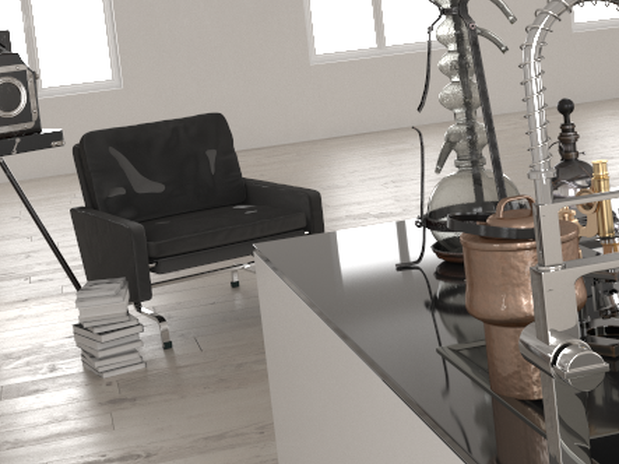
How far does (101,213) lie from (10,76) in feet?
2.59

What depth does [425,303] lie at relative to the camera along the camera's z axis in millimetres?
2367

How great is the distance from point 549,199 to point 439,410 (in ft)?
1.65

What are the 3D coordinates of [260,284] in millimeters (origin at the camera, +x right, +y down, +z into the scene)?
(-122, 129, 3138)

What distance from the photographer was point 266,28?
13.3 metres

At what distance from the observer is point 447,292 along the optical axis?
2431mm

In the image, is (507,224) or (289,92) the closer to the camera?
(507,224)

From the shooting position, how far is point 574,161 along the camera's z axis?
2.79 metres

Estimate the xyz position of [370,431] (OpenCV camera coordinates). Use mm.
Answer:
(105, 334, 2140)

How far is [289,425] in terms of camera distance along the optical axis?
3.00m

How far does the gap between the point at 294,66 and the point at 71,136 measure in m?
2.50

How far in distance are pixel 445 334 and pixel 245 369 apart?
10.4 ft

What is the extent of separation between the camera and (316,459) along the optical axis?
2708 millimetres

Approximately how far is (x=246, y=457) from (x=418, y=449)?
2457mm

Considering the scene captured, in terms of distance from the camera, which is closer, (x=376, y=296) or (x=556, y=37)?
(x=376, y=296)

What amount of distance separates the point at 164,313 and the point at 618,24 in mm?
9523

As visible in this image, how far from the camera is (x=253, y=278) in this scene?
6.95 meters

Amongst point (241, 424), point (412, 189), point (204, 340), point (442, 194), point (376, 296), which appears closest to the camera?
point (376, 296)

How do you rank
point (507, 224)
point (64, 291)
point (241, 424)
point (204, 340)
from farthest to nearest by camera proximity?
point (64, 291) → point (204, 340) → point (241, 424) → point (507, 224)

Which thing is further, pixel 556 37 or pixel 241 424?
pixel 556 37

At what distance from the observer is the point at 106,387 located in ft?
17.1

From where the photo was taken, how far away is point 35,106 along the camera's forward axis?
585 centimetres

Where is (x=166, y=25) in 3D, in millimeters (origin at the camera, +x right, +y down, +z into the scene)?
(-1525, -2201, 13088)
